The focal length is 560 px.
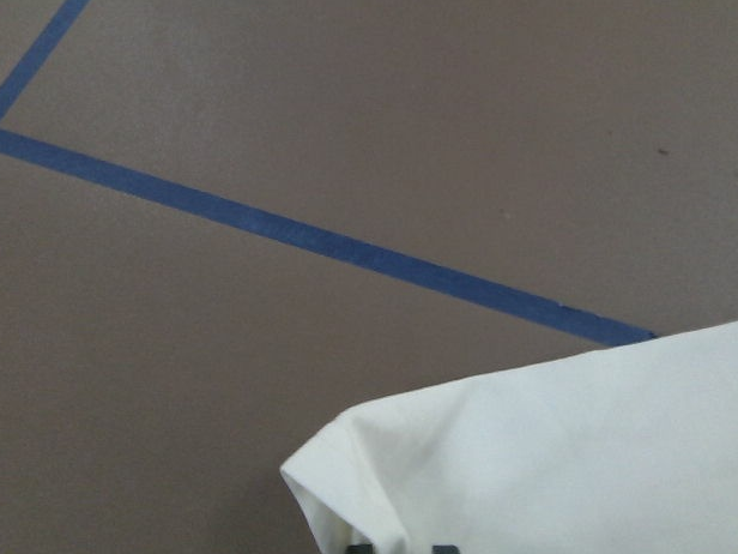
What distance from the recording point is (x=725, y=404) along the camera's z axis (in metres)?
0.178

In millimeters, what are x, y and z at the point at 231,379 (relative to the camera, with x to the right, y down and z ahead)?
(-45, 34, 183)

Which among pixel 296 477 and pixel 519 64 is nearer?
pixel 296 477

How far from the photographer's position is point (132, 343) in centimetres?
18.7

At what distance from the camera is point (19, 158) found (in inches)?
8.50

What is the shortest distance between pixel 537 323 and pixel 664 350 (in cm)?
4.2

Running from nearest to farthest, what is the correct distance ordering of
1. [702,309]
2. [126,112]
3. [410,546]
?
[410,546], [702,309], [126,112]

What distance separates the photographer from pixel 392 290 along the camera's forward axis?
195mm

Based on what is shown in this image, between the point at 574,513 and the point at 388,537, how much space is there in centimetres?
5.6

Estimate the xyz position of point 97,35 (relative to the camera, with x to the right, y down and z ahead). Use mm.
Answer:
(-118, -105, 241)

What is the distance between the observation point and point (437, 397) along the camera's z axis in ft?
0.581

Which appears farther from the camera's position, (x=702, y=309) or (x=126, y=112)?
(x=126, y=112)

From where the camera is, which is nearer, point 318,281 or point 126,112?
point 318,281

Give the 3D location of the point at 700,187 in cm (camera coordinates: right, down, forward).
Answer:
(12.6, -3.4, 21.3)

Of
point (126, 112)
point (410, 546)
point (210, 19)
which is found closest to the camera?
point (410, 546)

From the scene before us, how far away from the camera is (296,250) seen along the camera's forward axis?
201 mm

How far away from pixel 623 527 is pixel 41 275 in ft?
0.680

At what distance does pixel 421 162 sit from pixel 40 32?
0.177m

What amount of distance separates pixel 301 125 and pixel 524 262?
102 millimetres

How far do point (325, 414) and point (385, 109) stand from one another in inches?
4.86

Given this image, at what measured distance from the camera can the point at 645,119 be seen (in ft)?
0.741

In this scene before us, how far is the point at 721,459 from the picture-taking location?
6.72 inches

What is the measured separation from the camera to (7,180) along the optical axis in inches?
8.35
